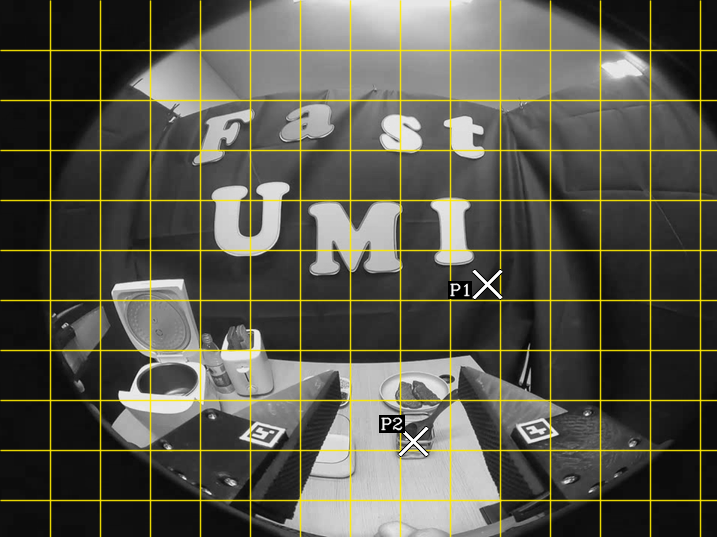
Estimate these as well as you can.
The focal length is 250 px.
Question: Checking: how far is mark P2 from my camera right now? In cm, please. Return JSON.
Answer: {"estimate_cm": 34.2}

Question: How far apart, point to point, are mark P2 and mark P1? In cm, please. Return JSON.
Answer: {"estimate_cm": 74.7}

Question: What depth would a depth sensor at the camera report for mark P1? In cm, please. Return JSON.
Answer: {"estimate_cm": 87.7}

